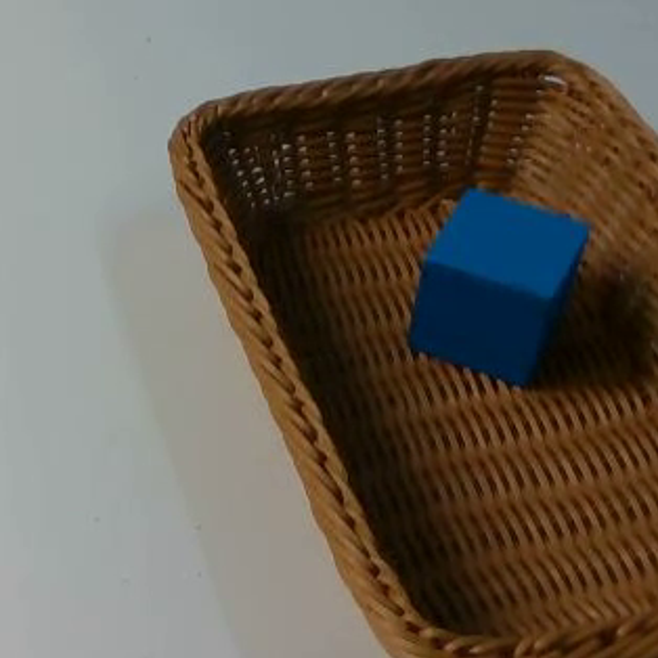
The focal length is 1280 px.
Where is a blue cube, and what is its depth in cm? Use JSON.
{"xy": [499, 269], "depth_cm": 49.7}
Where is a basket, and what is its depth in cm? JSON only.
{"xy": [579, 531], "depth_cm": 47.9}
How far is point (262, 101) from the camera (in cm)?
57.2
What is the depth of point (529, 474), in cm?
49.7
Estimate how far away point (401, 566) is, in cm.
46.9
